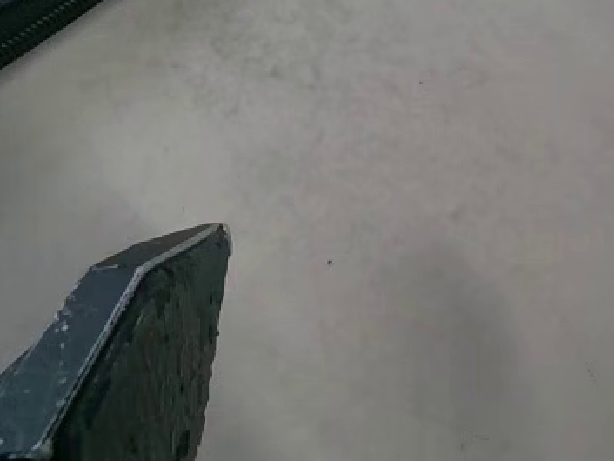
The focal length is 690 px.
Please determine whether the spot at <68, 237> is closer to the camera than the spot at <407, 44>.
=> Yes
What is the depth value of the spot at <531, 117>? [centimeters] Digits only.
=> 17.0
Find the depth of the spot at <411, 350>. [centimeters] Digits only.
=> 13.1
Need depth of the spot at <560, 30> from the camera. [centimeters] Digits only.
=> 19.0
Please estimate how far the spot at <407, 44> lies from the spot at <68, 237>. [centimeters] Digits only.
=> 9.5
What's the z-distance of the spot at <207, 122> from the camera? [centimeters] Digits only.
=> 14.5
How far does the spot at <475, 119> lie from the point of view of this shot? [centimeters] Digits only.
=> 16.5
